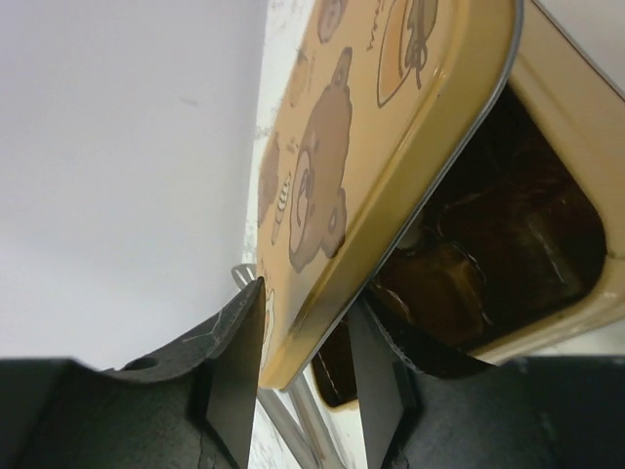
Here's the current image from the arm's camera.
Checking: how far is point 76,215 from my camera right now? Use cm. It's about 48.4 cm away.
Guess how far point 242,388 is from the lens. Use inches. Somewhere near 3.8 in.
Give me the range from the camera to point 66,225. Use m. Roughly 0.485 m from the viewpoint.
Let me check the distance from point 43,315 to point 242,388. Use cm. About 55.8 cm.
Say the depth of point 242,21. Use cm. About 46.2 cm.
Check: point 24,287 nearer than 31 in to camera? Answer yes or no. Yes
